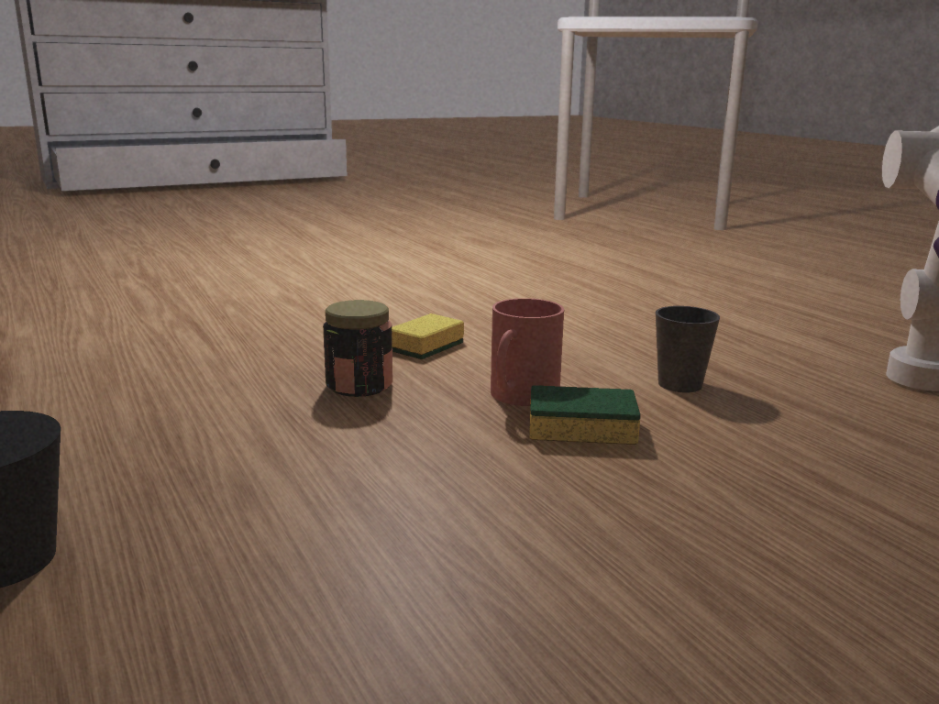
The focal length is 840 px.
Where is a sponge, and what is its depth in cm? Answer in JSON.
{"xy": [426, 335], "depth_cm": 106.6}
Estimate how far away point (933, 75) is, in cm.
386.3
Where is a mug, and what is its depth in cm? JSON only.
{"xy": [524, 347], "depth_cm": 90.6}
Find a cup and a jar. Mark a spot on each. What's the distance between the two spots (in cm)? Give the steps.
Cup: at (684, 346), depth ≈ 94.8 cm
Jar: at (358, 347), depth ≈ 92.3 cm
Gap across the image ≈ 36.7 cm
Depth gap = 94.8 - 92.3 = 2.5 cm
Distance = √(gap across the image² + depth gap²) = √(36.7² + 2.5²) = 36.8 cm
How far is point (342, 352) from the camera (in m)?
0.926
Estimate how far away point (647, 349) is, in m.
1.119
